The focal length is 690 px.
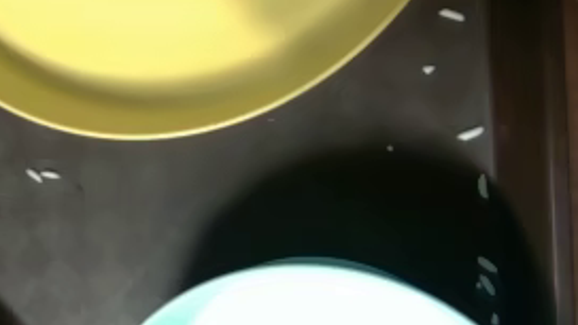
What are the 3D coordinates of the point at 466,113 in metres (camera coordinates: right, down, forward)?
(0.047, -0.013, 0.205)

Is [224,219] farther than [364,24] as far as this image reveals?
Yes

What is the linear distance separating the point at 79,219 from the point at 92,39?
5.9 cm

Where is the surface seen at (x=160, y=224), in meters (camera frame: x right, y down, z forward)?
(-0.041, 0.020, 0.217)

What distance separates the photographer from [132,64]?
0.683 ft

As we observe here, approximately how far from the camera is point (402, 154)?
0.682ft

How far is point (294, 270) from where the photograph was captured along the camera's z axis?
0.579ft

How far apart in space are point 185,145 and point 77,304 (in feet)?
0.22

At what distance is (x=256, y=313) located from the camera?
0.22 meters

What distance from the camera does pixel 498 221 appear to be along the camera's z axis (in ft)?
0.68

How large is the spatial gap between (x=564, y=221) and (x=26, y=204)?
161 millimetres

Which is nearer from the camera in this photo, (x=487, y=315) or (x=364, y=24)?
(x=364, y=24)

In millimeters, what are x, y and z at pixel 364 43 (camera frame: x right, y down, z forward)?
(18, -31, 186)

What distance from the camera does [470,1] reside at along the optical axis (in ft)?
0.66

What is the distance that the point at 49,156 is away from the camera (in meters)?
0.22

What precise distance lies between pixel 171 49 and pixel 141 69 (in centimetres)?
1.1

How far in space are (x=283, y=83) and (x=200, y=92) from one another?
2.7 cm

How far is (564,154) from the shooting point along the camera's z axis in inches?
8.01

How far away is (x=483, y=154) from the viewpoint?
0.21 metres

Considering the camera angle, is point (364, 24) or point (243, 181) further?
point (243, 181)

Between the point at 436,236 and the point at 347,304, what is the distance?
33 mm
